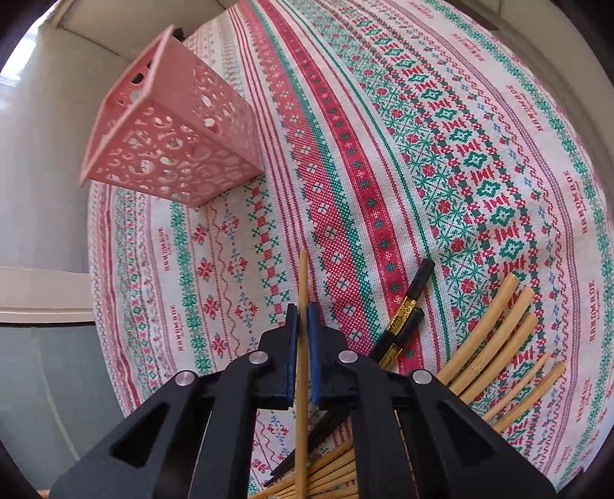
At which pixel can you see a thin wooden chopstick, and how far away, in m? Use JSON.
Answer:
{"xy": [303, 276], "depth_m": 0.130}

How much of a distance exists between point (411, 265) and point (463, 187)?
0.05 metres

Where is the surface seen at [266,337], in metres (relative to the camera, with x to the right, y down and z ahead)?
(-0.015, 0.035, 0.093)

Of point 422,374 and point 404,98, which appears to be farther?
point 404,98

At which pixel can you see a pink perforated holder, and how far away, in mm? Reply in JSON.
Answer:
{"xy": [169, 150], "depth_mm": 106}

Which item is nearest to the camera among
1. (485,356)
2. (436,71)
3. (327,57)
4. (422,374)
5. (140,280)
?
(422,374)

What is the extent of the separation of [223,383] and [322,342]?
4.2 centimetres

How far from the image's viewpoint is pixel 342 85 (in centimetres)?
14.0

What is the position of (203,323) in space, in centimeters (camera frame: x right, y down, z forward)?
(-7.8, 5.5, 16.9)

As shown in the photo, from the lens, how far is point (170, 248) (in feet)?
0.63

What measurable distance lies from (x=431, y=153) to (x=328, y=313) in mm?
112

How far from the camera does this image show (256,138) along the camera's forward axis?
158mm

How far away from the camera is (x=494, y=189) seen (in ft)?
0.32

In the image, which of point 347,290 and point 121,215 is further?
point 121,215

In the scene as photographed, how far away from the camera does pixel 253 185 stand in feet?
0.52

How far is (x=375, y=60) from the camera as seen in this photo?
130 millimetres

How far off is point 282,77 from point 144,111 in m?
0.14

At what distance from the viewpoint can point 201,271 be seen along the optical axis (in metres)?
0.17

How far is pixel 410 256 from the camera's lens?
0.383 feet
